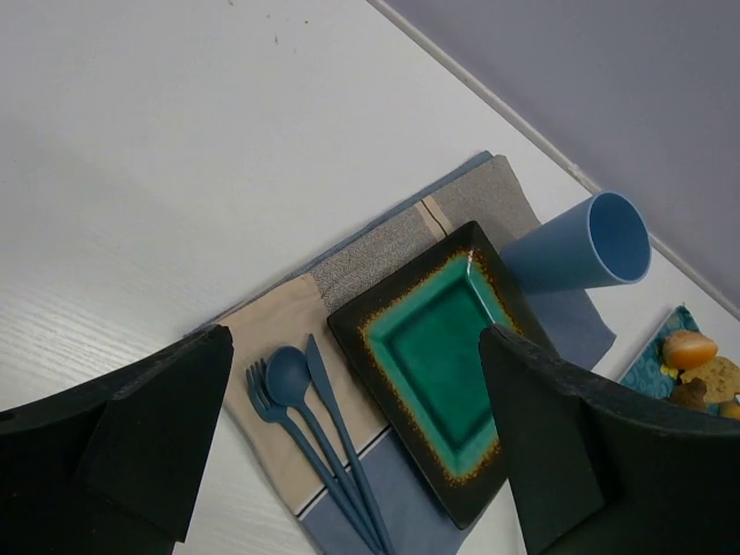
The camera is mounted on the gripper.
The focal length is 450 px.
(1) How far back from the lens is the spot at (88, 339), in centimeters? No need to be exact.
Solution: 29 centimeters
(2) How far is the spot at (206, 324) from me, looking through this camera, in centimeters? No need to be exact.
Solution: 33 centimeters
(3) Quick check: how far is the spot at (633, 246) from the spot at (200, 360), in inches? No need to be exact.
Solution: 17 inches
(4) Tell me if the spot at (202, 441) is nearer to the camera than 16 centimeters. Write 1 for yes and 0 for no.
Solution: 1
